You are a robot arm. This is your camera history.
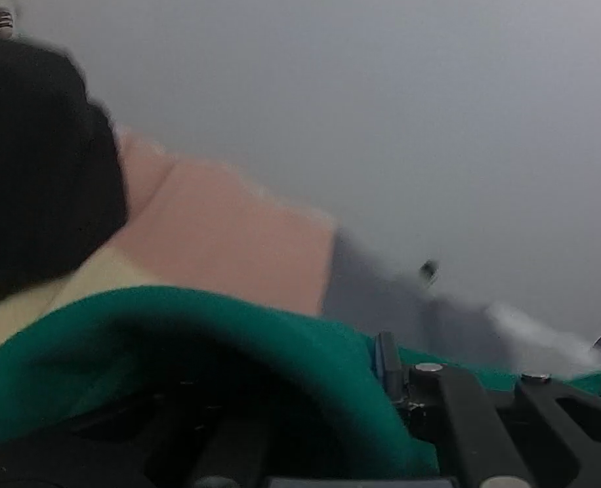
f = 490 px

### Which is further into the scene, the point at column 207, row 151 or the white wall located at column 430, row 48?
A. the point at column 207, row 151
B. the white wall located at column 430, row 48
A. the point at column 207, row 151

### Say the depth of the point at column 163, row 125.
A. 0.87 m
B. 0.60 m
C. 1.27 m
C. 1.27 m

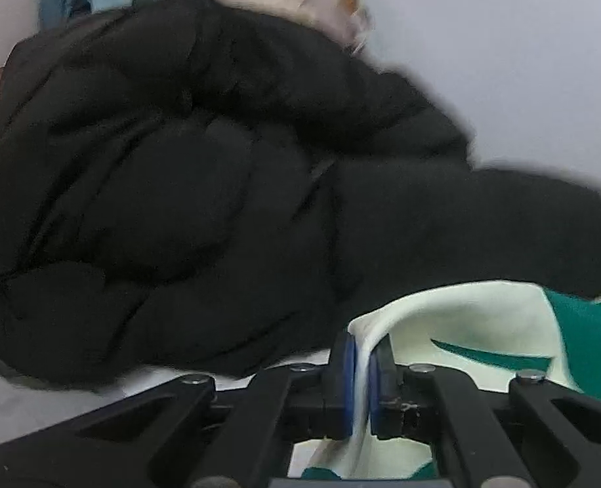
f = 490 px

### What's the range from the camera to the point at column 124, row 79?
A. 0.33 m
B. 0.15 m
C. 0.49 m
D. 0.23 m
A. 0.33 m

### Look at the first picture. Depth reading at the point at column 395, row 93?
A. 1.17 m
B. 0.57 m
A. 1.17 m

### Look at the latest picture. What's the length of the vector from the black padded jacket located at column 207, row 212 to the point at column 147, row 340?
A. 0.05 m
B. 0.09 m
B. 0.09 m

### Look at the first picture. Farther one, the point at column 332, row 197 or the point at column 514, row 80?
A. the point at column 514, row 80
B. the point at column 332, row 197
B. the point at column 332, row 197

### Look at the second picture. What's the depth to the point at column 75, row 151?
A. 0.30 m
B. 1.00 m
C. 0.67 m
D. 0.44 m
A. 0.30 m

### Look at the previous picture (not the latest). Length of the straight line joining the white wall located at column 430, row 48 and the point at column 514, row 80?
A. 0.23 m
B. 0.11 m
A. 0.23 m

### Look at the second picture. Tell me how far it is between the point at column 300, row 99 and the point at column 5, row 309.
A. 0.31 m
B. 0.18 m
A. 0.31 m

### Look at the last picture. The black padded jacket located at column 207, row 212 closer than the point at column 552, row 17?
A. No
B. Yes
B. Yes

